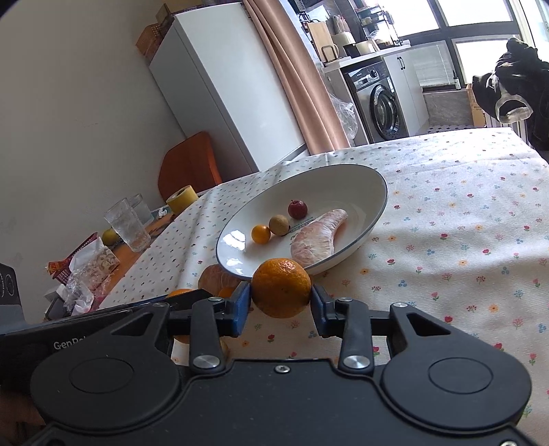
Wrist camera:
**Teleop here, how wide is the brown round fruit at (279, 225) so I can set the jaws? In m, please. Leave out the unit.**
0.025

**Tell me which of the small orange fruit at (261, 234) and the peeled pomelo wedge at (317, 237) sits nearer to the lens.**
peeled pomelo wedge

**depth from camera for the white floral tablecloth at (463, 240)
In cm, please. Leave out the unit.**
18.1

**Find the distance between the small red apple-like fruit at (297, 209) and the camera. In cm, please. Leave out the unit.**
31.9

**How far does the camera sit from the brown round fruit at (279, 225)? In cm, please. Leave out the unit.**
30.3

